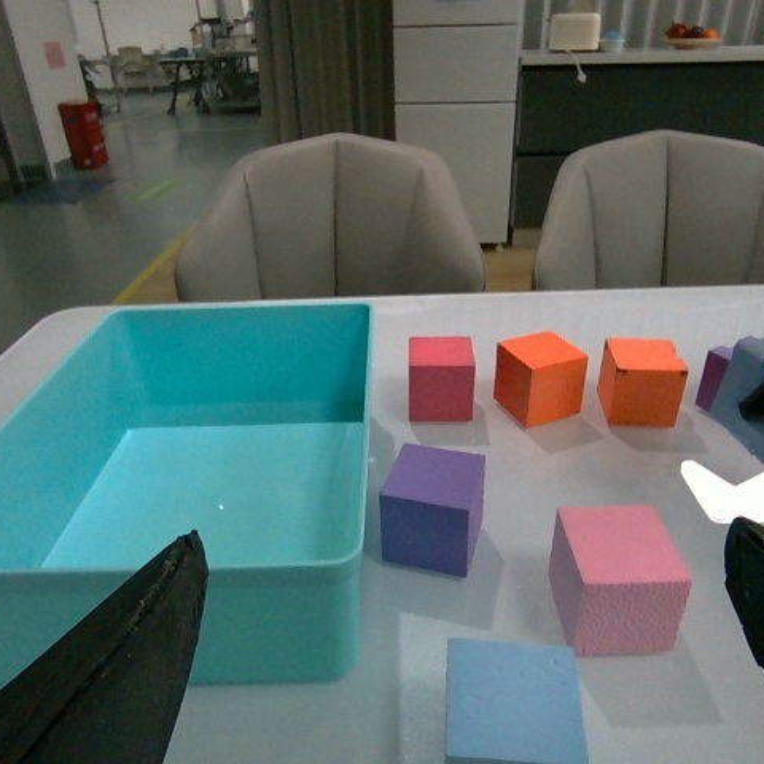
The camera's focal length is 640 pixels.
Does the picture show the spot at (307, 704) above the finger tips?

Nope.

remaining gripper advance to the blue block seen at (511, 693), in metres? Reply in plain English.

The along-axis distance from the fingertips to the blue block seen at (511, 693) works out to 0.100 m.

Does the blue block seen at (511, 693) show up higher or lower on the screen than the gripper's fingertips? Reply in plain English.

In the picture, the blue block seen at (511, 693) appears lower than the gripper's fingertips.

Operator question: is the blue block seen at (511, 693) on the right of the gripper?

Yep

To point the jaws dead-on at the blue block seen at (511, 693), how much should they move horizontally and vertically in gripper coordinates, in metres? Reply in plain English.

The sideways and vertical offset from the gripper's axis to the blue block seen at (511, 693) is 0.046 m right and 0.190 m down.

